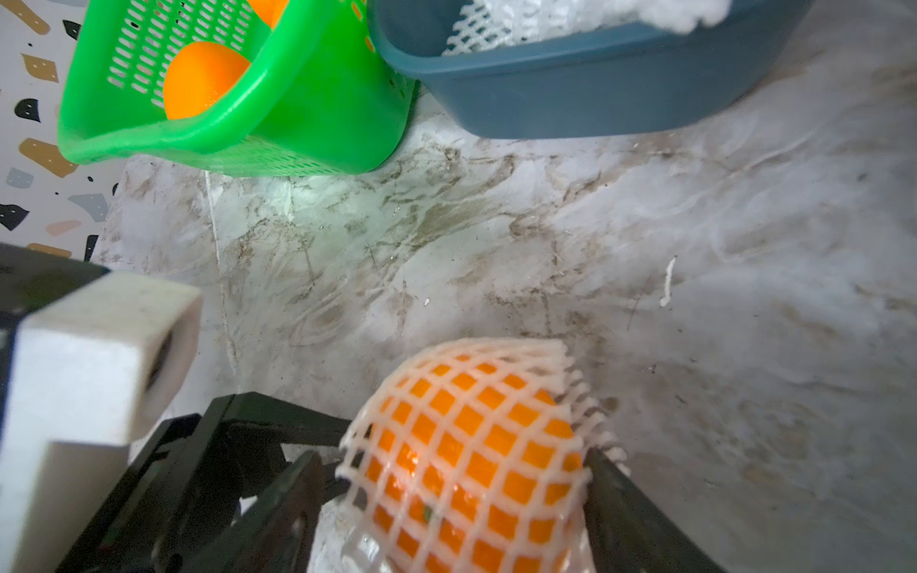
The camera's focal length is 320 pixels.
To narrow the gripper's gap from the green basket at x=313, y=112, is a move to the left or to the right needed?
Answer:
left
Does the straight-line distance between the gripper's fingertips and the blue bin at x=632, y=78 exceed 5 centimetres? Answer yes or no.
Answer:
yes
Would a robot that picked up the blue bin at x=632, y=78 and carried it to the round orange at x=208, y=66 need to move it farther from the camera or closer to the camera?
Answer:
farther
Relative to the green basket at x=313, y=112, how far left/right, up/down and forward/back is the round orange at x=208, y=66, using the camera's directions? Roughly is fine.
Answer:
left 10 centimetres, up 6 centimetres and forward 7 centimetres
